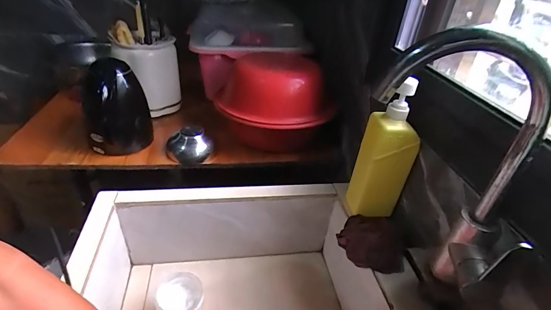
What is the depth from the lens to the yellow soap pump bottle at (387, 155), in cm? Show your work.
Opposite edges: (412, 77), (368, 215)
Actual span across the line of sight ≈ 26.6 cm
Span in pixels = √((412 − 368)² + (215 − 77)²) = 145 px
Focal length ≈ 320 px
Distance from the camera = focal length × actual span / span in pixels = 320 × 26.6 / 145 = 58.7 cm
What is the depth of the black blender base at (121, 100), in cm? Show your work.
Opposite edges: (104, 57), (125, 155)
Actual span across the line of sight ≈ 23.4 cm
Span in pixels = √((125 − 104)² + (155 − 57)²) = 100 px
Distance from the camera = focal length × actual span / span in pixels = 320 × 23.4 / 100 = 74.9 cm
